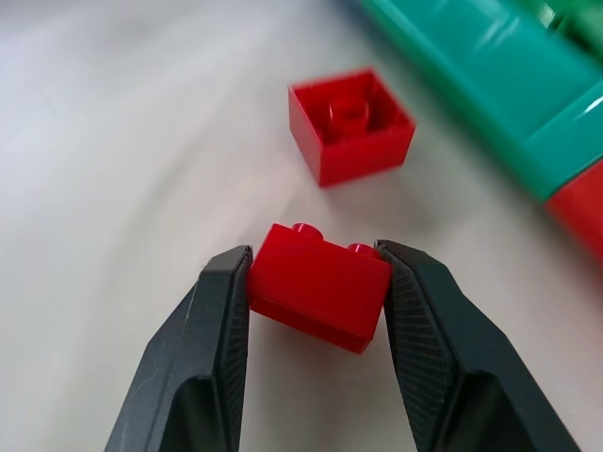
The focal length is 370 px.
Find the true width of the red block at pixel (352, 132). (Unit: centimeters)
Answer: From the image, the width of the red block at pixel (352, 132) is estimated at 4.0 centimeters.
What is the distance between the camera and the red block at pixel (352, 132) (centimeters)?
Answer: The red block at pixel (352, 132) sits 12.6 centimeters from the camera.
